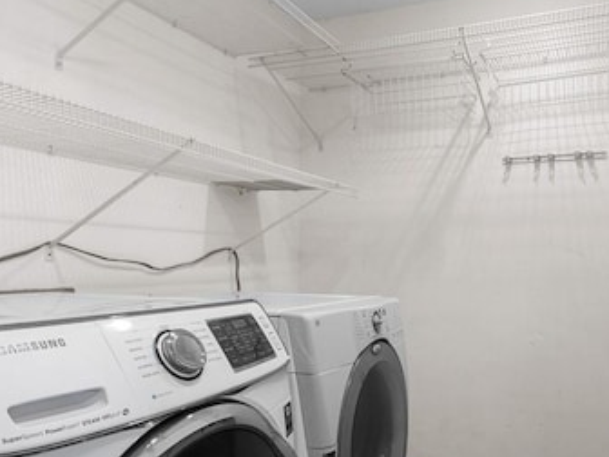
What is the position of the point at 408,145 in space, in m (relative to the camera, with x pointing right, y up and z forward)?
(0.53, 0.40, 2.47)

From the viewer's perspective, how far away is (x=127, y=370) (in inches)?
29.5

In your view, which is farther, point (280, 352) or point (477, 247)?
point (477, 247)

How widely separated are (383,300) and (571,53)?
4.63 ft

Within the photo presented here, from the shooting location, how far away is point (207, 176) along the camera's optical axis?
6.77 ft

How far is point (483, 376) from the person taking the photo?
7.11ft

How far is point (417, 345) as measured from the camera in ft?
7.69

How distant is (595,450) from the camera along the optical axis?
6.17 ft

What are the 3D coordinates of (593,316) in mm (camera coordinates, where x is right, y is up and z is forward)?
(1240, -373, 1942)

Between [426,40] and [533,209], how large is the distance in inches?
33.5

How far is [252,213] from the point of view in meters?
2.46

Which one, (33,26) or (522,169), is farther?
(522,169)

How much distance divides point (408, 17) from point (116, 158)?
5.18 feet

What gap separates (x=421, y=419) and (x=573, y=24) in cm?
184

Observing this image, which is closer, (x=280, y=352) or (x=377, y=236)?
(x=280, y=352)

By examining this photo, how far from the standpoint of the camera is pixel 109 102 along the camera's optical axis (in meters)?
1.85

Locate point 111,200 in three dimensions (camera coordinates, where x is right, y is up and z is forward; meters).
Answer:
(-0.55, 0.07, 1.65)

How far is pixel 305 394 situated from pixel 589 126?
174 cm

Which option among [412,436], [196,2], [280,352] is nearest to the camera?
[280,352]

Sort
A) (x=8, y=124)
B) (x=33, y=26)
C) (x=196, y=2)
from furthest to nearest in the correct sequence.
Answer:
(x=196, y=2), (x=33, y=26), (x=8, y=124)

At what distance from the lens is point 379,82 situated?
8.40ft

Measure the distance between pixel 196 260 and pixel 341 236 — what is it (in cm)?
78

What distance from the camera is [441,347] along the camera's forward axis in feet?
7.50
